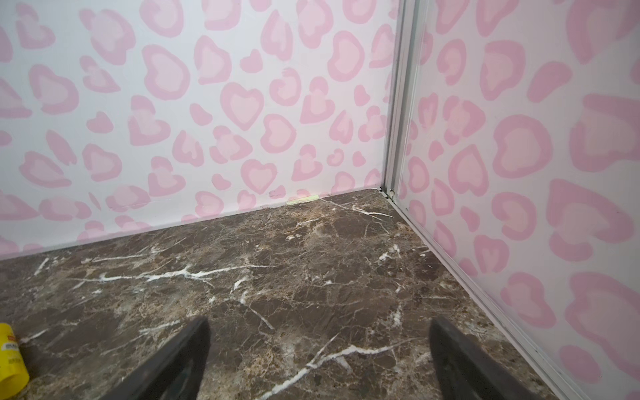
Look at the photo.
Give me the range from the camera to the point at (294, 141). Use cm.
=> 45.8cm
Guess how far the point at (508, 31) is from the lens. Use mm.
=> 263mm
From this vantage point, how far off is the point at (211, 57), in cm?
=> 36.1cm
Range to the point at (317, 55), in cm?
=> 39.4cm
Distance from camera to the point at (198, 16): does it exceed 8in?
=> Yes
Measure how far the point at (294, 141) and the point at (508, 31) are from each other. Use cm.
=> 34.2cm
